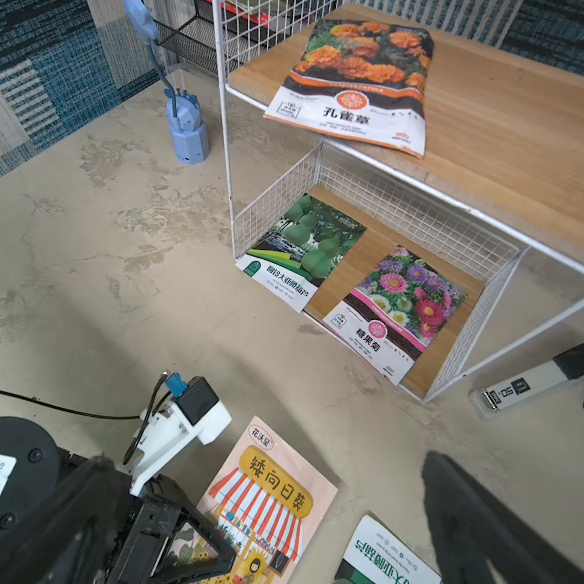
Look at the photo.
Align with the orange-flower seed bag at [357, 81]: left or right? right
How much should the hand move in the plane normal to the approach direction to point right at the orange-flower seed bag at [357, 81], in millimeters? 70 to the right, then 110 up
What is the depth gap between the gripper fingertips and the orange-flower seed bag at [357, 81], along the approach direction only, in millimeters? 246
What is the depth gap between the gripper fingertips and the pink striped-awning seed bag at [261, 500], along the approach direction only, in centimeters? 14.0
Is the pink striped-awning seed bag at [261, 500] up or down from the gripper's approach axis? down
